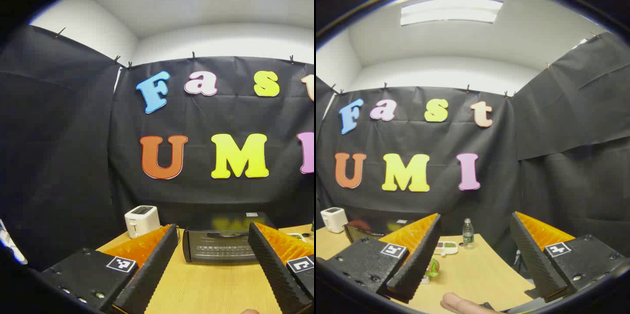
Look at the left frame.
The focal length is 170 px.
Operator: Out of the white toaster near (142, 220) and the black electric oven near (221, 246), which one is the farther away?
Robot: The white toaster.
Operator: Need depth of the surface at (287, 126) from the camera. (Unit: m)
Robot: 0.70 m.
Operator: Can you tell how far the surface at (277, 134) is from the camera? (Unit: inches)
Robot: 29 in.
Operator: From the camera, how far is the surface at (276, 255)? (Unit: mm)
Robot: 60 mm.
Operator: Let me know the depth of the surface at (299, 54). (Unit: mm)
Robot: 687 mm.
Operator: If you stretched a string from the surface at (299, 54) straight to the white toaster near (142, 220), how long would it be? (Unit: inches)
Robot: 70 in.
